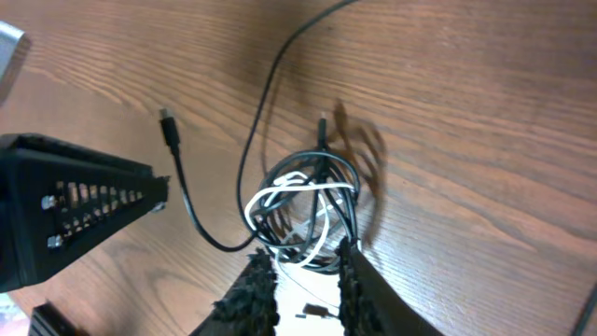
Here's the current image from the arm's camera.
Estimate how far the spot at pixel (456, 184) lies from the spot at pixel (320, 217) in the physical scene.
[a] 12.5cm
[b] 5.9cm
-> [a]
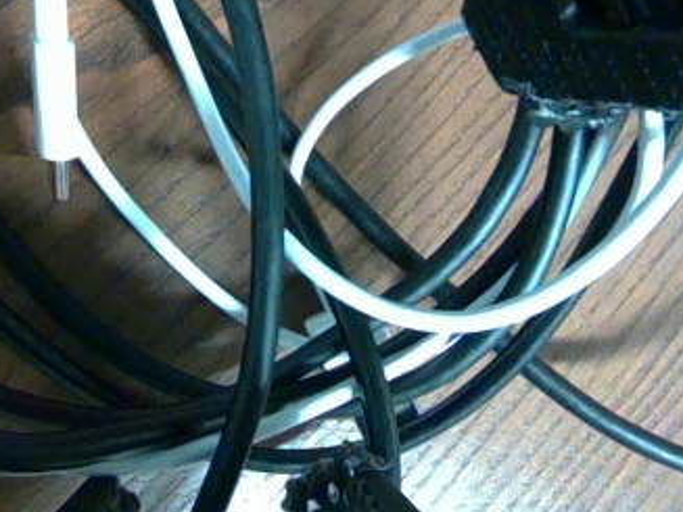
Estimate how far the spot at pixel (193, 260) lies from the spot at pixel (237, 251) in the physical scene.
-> 0.9cm.
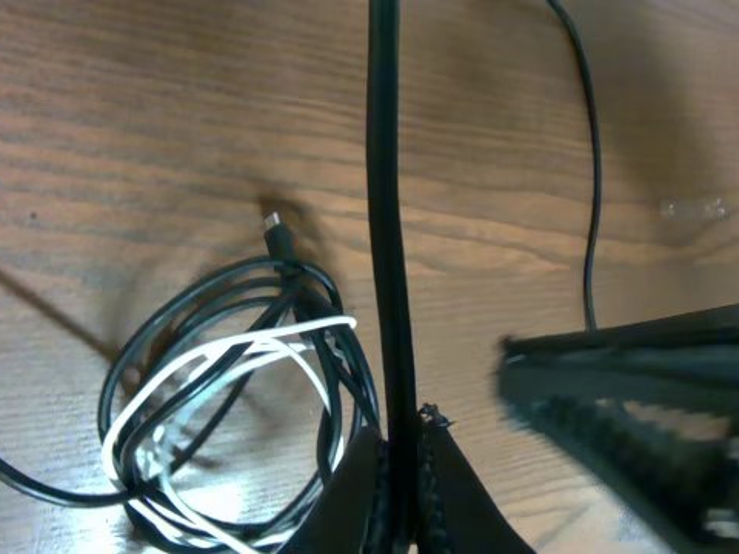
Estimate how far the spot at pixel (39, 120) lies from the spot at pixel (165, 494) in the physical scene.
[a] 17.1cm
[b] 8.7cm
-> [a]
